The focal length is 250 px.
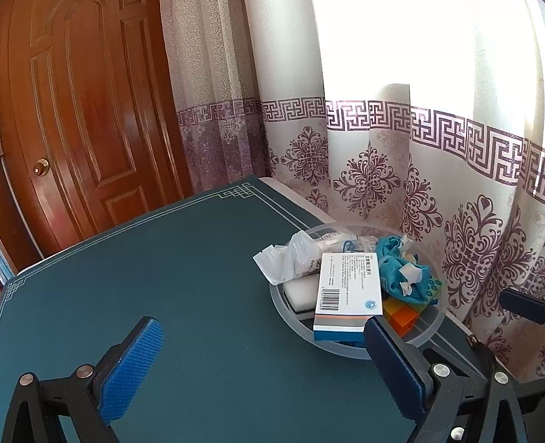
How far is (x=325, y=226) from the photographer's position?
0.373 m

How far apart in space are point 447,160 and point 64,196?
47.24 inches

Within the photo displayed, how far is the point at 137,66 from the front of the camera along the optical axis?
0.739 meters

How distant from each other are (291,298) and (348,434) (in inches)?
6.26

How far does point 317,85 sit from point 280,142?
0.160 meters

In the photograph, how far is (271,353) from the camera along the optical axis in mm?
237

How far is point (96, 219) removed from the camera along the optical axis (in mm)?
874

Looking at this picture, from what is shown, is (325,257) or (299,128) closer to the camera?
(325,257)

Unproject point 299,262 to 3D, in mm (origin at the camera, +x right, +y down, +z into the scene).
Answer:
(30, 46, 270)

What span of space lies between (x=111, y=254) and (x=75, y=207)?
2.161 ft

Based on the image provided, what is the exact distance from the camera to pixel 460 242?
0.223m

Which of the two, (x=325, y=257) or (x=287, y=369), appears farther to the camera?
(x=325, y=257)

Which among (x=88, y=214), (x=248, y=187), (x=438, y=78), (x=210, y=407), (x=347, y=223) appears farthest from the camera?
(x=88, y=214)

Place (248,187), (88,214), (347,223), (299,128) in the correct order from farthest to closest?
1. (88,214)
2. (248,187)
3. (299,128)
4. (347,223)

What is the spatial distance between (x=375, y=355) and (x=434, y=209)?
0.277 meters

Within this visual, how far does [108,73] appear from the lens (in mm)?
684

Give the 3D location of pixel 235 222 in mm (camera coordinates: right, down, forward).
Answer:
(-70, 2, 467)

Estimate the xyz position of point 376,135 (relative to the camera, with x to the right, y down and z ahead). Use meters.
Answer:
(0.178, -0.150, 0.382)

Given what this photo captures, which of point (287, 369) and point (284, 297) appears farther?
point (284, 297)

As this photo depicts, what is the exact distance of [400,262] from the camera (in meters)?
0.236

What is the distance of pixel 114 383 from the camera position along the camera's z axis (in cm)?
5.7

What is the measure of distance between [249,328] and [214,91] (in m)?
0.549

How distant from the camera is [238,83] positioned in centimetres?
54.7
